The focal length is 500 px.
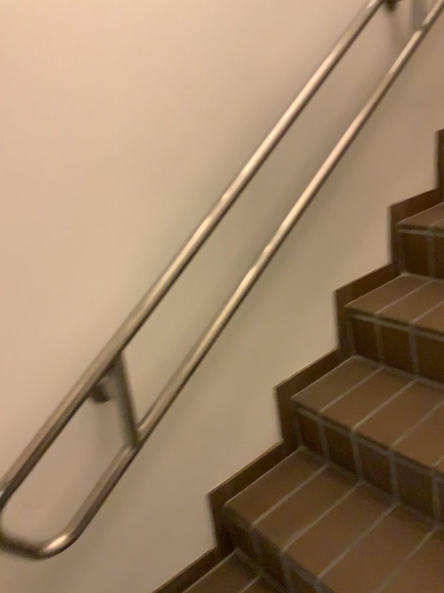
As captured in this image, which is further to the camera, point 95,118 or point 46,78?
point 95,118

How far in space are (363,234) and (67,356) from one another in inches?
38.5

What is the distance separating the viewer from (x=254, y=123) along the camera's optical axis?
1.15 m

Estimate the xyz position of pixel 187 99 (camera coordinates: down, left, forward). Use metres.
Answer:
(-0.39, 0.07, 1.02)

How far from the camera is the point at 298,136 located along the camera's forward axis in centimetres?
127

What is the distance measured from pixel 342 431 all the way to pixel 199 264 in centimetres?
55

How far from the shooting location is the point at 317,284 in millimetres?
1433

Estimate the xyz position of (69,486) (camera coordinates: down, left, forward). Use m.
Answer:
(0.40, 0.31, 1.02)

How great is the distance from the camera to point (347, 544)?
3.73 feet

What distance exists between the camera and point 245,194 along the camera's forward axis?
1.18 metres

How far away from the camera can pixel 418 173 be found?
167 centimetres

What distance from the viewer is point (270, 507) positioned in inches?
50.1

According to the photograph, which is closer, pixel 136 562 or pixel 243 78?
pixel 243 78

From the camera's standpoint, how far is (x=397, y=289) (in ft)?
5.04

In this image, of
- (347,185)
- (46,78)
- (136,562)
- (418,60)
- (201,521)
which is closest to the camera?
(46,78)

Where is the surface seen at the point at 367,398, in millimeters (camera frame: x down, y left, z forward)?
(294, -399, 1349)

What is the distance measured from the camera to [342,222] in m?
1.45

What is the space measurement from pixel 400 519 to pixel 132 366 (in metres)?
0.74

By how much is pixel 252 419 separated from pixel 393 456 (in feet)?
1.25

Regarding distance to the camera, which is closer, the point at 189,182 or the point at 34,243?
the point at 34,243

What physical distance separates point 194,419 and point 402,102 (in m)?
1.15

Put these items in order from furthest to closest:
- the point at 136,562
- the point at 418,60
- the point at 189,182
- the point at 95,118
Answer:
1. the point at 418,60
2. the point at 136,562
3. the point at 189,182
4. the point at 95,118

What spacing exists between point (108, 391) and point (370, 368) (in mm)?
816
